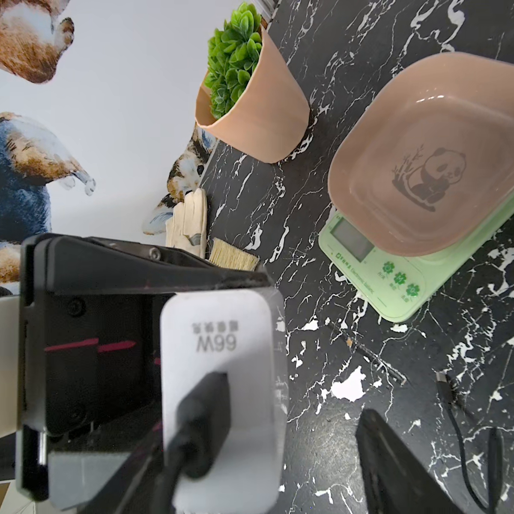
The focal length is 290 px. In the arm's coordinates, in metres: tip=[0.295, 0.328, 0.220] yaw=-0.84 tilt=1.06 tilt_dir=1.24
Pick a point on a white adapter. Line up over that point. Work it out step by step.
White adapter: at (222, 329)
Going straight down, the gripper lands at: (437, 406)
Error right in the picture ≈ 0.016 m (measured in the arm's xy plane; from this camera angle, the point appears left of the landing spot)
Error up in the picture ≈ 0.022 m
Picture right, in the arm's axes = (cos(yaw), sin(yaw)) = (cos(-0.84), sin(-0.84)) = (0.667, -0.745)
Picture up, in the arm's axes = (-sin(yaw), cos(yaw)) = (0.745, 0.667)
Move = error right × picture right + error up × picture up = 0.016 × (0.667, -0.745) + 0.022 × (0.745, 0.667) = (0.027, 0.003) m
Target = tip + move = (0.295, 0.328) + (0.027, 0.003) = (0.322, 0.331) m
Distance to move = √(0.027² + 0.003²) = 0.027 m
Lined up to begin with (within 0.02 m)? 0.027 ≥ 0.02, so no
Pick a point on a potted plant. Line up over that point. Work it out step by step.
Potted plant: at (251, 102)
Going straight down, the gripper lands at: (437, 406)
Error right in the picture ≈ -0.111 m
Error up in the picture ≈ 0.303 m
Picture right, in the arm's axes = (cos(yaw), sin(yaw)) = (cos(-0.84), sin(-0.84)) = (0.667, -0.745)
Picture up, in the arm's axes = (-sin(yaw), cos(yaw)) = (0.745, 0.667)
Move = error right × picture right + error up × picture up = -0.111 × (0.667, -0.745) + 0.303 × (0.745, 0.667) = (0.152, 0.285) m
Target = tip + move = (0.295, 0.328) + (0.152, 0.285) = (0.447, 0.613) m
Distance to move = √(0.152² + 0.285²) = 0.323 m
Lined up to begin with (within 0.02 m)? 0.323 ≥ 0.02, so no
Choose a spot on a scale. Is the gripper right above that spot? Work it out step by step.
Scale: at (396, 282)
Going straight down, the gripper lands at: (437, 406)
Error right in the picture ≈ -0.009 m
Error up in the picture ≈ 0.097 m
Picture right, in the arm's axes = (cos(yaw), sin(yaw)) = (cos(-0.84), sin(-0.84)) = (0.667, -0.745)
Picture up, in the arm's axes = (-sin(yaw), cos(yaw)) = (0.745, 0.667)
Move = error right × picture right + error up × picture up = -0.009 × (0.667, -0.745) + 0.097 × (0.745, 0.667) = (0.066, 0.071) m
Target = tip + move = (0.295, 0.328) + (0.066, 0.071) = (0.361, 0.399) m
Distance to move = √(0.066² + 0.071²) = 0.097 m
Lined up (within 0.02 m)? 0.097 ≥ 0.02, so no
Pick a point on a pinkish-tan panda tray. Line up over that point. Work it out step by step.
Pinkish-tan panda tray: at (456, 131)
Going straight down, the gripper lands at: (437, 406)
Error right in the picture ≈ 0.066 m
Error up in the picture ≈ 0.200 m
Picture right, in the arm's axes = (cos(yaw), sin(yaw)) = (cos(-0.84), sin(-0.84)) = (0.667, -0.745)
Picture up, in the arm's axes = (-sin(yaw), cos(yaw)) = (0.745, 0.667)
Move = error right × picture right + error up × picture up = 0.066 × (0.667, -0.745) + 0.200 × (0.745, 0.667) = (0.193, 0.084) m
Target = tip + move = (0.295, 0.328) + (0.193, 0.084) = (0.488, 0.412) m
Distance to move = √(0.193² + 0.084²) = 0.210 m
Lined up to begin with (within 0.02 m)? 0.210 ≥ 0.02, so no
